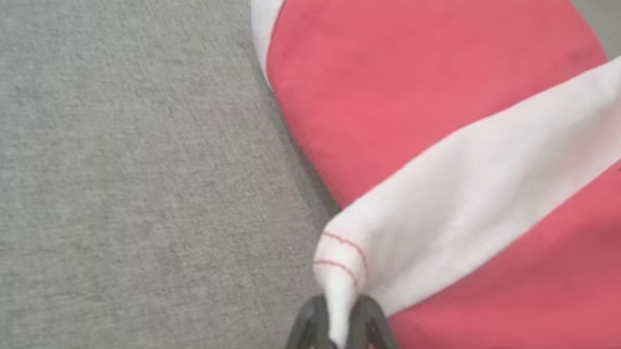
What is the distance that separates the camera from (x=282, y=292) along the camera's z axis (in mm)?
147

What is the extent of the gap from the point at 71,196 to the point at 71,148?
18 mm

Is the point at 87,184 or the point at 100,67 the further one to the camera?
the point at 100,67

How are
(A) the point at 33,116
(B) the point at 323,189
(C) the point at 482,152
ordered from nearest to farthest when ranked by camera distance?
(C) the point at 482,152
(A) the point at 33,116
(B) the point at 323,189

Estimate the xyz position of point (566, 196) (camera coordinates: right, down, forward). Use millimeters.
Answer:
(71, 6, 143)

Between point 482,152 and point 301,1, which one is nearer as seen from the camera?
point 482,152

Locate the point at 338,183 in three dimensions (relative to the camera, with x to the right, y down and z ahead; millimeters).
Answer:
(9, 3, 160)

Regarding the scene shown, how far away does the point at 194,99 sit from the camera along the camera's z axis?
19.0 cm

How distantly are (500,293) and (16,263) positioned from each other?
0.391 ft

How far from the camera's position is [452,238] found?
12.9 centimetres

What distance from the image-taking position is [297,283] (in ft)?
0.496

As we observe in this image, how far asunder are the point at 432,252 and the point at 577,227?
0.142 ft

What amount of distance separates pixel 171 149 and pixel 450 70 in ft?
0.310

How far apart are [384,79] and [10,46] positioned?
120 mm

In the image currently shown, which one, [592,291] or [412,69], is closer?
[592,291]

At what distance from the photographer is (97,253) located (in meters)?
0.136

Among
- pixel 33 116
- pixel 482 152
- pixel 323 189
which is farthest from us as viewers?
pixel 323 189

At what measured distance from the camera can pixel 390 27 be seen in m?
0.190

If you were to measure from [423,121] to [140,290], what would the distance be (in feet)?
0.316

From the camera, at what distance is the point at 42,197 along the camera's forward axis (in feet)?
0.467

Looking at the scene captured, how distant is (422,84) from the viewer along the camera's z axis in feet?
0.582

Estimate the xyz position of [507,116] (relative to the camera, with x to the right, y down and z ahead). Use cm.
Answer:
(5.5, -1.6, 14.8)

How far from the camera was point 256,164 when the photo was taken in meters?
0.178
